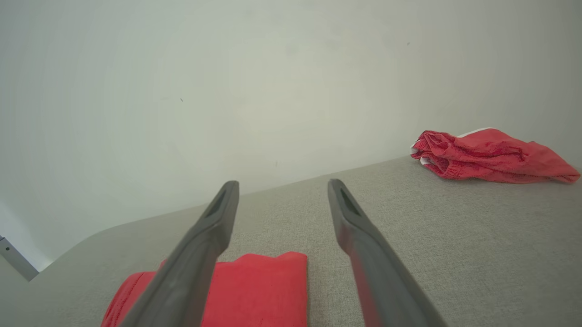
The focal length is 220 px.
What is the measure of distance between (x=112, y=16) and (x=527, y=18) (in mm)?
985

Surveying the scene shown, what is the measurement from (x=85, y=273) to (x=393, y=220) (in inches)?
20.31

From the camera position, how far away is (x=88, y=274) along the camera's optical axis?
1.218ft

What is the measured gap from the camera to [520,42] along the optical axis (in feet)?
1.589

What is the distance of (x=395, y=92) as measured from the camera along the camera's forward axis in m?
0.552

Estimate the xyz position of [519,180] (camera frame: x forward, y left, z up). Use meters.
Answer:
(0.284, -0.301, 0.000)

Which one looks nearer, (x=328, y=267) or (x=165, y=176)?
(x=328, y=267)

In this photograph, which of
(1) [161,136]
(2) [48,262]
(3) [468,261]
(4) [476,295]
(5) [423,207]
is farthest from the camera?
(2) [48,262]

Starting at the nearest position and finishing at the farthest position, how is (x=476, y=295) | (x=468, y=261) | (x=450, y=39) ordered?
(x=476, y=295), (x=468, y=261), (x=450, y=39)

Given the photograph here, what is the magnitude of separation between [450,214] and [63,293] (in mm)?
589

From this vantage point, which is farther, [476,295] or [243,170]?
[243,170]

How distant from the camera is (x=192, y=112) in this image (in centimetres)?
61.2

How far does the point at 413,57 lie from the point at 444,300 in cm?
54.0

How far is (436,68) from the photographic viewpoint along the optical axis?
20.65 inches

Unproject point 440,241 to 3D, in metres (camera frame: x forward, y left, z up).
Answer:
(0.238, -0.160, -0.066)

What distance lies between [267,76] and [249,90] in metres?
0.057

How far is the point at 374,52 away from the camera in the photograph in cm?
52.3

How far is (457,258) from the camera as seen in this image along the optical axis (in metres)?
0.215

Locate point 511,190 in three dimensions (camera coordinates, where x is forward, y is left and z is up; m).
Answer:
(0.278, -0.283, -0.012)

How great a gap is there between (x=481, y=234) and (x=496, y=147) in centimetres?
13.9

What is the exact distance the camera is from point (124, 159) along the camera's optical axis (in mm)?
684

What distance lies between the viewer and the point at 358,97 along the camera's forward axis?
0.565 metres

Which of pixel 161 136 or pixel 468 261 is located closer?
pixel 468 261
